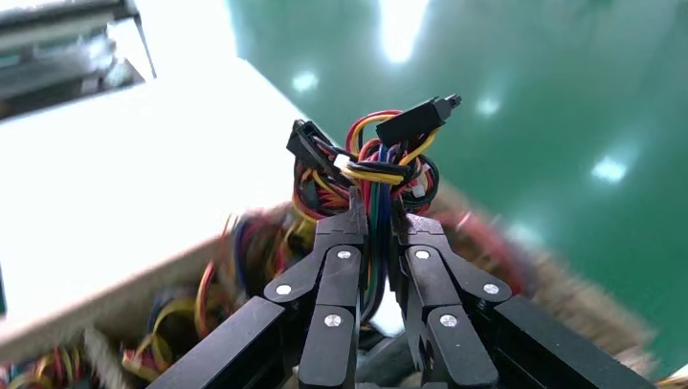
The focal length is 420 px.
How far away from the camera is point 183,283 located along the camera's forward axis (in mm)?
320

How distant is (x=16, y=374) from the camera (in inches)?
9.99

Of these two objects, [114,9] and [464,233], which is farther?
[114,9]

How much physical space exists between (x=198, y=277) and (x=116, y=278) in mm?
58

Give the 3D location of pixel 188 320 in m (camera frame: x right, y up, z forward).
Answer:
(-0.112, -0.091, 0.300)

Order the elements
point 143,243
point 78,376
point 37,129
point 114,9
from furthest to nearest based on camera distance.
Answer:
point 114,9, point 37,129, point 143,243, point 78,376

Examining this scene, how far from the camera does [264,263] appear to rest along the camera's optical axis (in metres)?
0.339

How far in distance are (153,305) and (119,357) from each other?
1.65 inches

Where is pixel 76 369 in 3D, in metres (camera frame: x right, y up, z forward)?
(-0.179, -0.117, 0.277)

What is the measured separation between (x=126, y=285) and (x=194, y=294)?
50mm

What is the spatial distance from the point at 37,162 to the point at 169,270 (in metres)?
0.672

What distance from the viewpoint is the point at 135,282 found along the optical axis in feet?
1.008

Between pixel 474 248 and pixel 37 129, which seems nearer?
pixel 474 248

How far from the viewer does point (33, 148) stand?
2.707 ft

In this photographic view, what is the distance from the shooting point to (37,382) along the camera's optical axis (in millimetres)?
250

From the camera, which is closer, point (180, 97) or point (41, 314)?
point (41, 314)

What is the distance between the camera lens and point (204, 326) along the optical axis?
0.960ft

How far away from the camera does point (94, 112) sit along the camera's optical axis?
0.921 metres

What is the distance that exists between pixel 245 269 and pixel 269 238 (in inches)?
1.28

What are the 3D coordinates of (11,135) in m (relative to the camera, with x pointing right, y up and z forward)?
(-0.684, 0.122, 0.855)

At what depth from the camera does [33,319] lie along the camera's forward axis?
11.08 inches

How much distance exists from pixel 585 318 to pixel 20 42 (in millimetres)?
1350

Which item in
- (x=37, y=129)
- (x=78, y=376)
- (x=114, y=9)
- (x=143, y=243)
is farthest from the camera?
(x=114, y=9)
